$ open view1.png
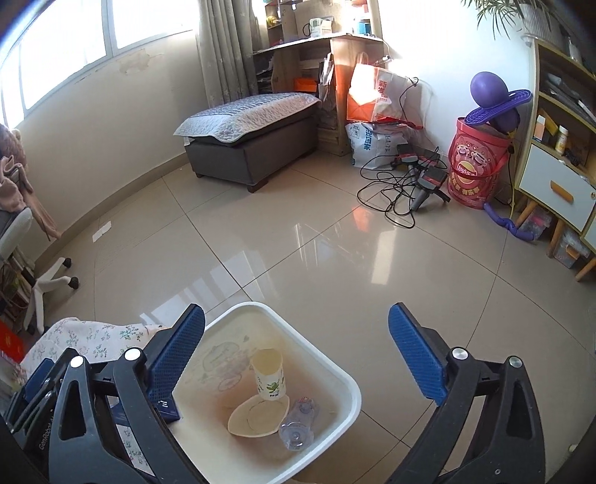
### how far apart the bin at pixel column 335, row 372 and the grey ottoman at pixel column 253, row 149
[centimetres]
91.2 centimeters

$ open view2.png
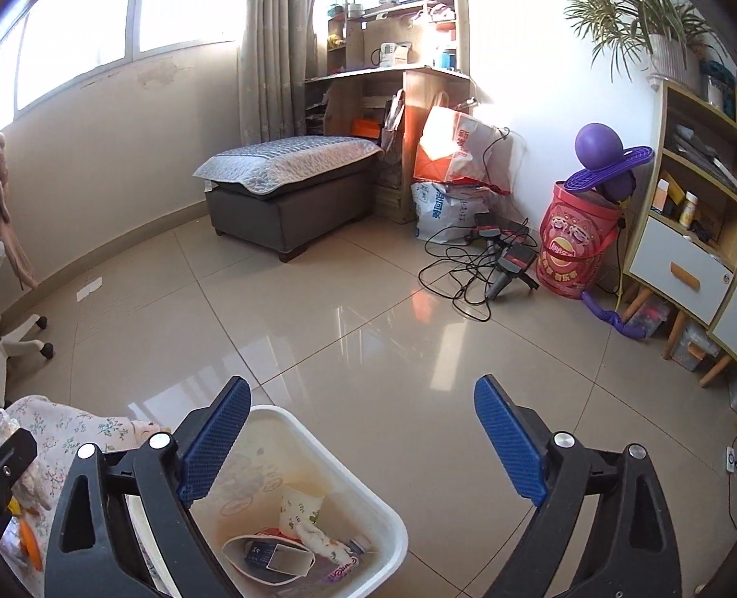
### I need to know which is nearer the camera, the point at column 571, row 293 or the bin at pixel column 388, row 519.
the bin at pixel column 388, row 519

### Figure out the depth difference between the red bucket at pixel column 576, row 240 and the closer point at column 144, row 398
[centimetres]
18.8 centimeters

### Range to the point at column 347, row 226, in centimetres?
127.9 centimeters

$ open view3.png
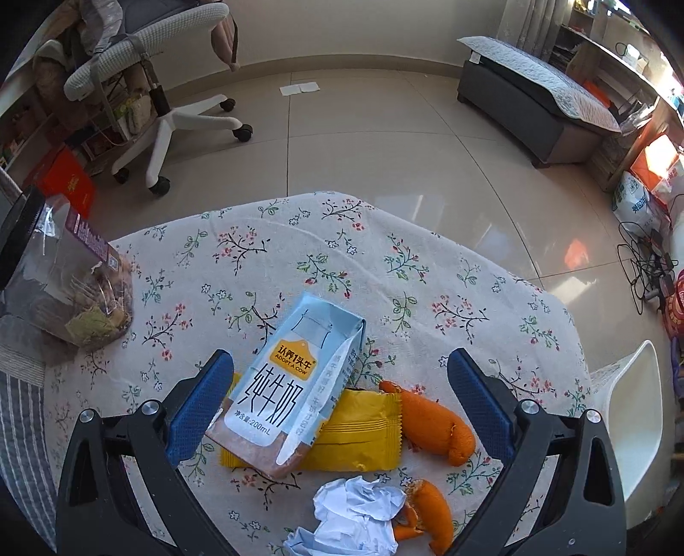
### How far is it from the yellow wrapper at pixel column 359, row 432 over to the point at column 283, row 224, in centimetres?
19.2 centimeters

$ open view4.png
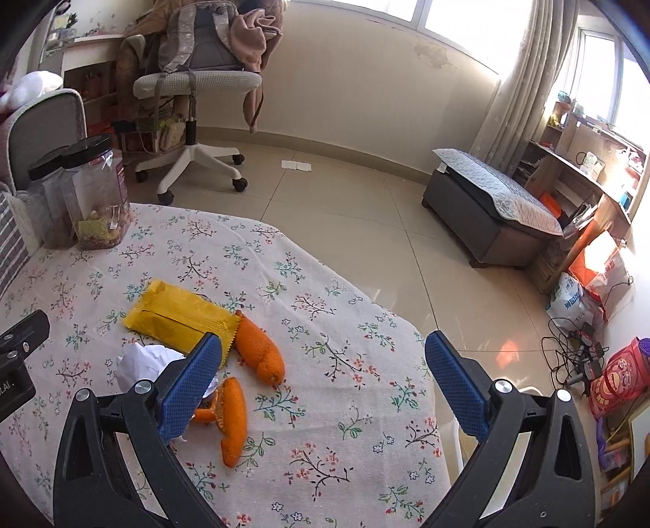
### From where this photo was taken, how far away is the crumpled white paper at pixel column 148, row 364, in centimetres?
13.7 centimeters

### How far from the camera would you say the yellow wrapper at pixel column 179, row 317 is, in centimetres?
22.1 centimeters

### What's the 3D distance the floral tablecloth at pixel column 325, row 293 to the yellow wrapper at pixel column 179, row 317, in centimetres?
19.7 centimeters

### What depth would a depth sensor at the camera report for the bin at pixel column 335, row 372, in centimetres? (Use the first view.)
22.9 centimeters

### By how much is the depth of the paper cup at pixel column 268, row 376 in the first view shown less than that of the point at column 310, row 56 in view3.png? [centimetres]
65.4 centimeters

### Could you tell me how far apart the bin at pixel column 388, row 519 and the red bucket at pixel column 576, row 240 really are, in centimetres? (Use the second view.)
91.2 centimeters

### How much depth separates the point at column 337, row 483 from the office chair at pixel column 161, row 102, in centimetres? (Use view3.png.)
43.0 centimeters

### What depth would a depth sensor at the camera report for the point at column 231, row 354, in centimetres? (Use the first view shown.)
33.8 centimeters

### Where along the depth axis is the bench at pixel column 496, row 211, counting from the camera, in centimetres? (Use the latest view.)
81.0 centimeters

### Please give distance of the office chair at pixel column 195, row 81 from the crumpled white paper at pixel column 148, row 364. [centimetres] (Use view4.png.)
81.3 centimeters

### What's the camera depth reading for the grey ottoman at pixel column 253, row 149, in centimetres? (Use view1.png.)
91.8 centimeters

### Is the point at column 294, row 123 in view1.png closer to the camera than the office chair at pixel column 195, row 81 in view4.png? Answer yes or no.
no

